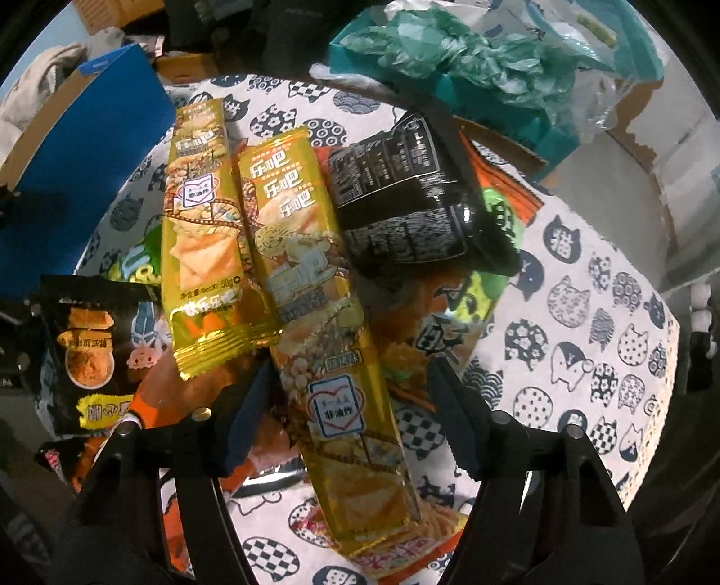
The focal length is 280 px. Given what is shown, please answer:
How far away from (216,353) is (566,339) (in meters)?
0.232

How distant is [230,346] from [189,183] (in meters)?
0.091

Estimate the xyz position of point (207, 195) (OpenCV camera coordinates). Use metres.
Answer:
(-0.070, -0.047, 0.120)

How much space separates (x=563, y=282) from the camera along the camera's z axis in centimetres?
16.9

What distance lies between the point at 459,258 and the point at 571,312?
147mm

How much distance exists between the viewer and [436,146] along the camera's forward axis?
9.2 cm

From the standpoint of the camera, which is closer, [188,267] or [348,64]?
[188,267]

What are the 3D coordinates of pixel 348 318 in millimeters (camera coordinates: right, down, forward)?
(0, 11, 109)

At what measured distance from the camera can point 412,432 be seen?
0.524 feet

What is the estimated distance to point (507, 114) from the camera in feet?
0.787

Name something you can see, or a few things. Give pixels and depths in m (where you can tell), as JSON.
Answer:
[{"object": "long gold packet", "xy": [333, 342], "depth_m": 0.107}, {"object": "black packet", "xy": [405, 203], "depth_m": 0.110}, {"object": "blue cardboard box", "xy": [81, 158]}, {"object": "black-and-orange bag", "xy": [99, 351]}, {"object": "cat-patterned tablecloth", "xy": [585, 315], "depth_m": 0.164}]

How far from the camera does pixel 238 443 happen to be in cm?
7.0

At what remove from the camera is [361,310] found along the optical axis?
110 millimetres

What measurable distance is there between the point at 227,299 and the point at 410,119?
10.2cm

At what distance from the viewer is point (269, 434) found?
4.00 inches

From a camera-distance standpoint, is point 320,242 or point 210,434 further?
point 320,242

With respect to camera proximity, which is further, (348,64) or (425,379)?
(348,64)

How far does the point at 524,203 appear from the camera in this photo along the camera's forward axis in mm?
144
